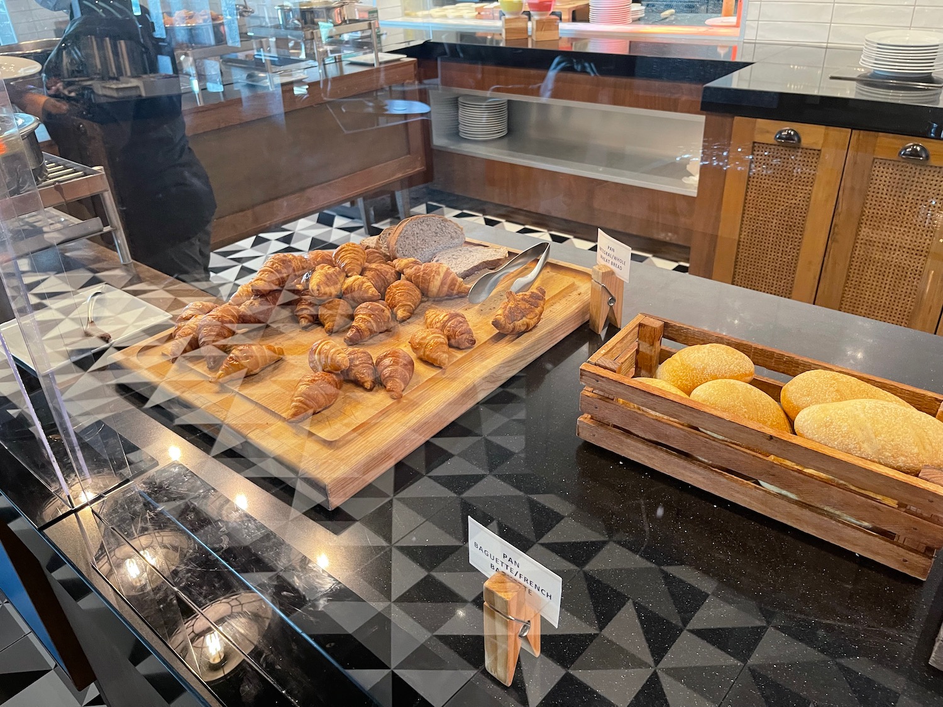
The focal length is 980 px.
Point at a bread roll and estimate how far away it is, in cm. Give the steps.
Position in the image: (828, 391)
Edges: (780, 393), (907, 403)
Size in pixels = sqrt((907 - 780)**2 + (403 - 393)**2) = 127 px
True size ~ 12.7 cm
Depth = focal length * true size / size in pixels = 980 * 12.7 / 127 = 98.0 cm
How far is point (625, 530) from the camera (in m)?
0.930
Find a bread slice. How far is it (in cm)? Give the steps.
Position in the image: (424, 237)
Edges: (381, 247), (463, 231)
Size in pixels = sqrt((463 - 381)**2 + (247 - 231)**2) = 84 px
True size ~ 11.6 cm
Depth = focal length * true size / size in pixels = 980 * 11.6 / 84 = 135.3 cm
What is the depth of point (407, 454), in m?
1.035
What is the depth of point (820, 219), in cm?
149.3
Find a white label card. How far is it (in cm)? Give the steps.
Position in the image: (516, 569)
Edges: (469, 531), (559, 605)
Size in pixels = sqrt((559 - 469)**2 + (605 - 531)**2) = 117 px
True size ~ 9.6 cm
Depth = focal length * true size / size in pixels = 980 * 9.6 / 117 = 80.4 cm
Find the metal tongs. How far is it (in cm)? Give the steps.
Position in the image: (507, 268)
Edges: (469, 299), (549, 251)
Size in pixels = sqrt((549 - 469)**2 + (299 - 251)**2) = 93 px
True size ~ 12.4 cm
Depth = focal length * true size / size in pixels = 980 * 12.4 / 93 = 130.7 cm
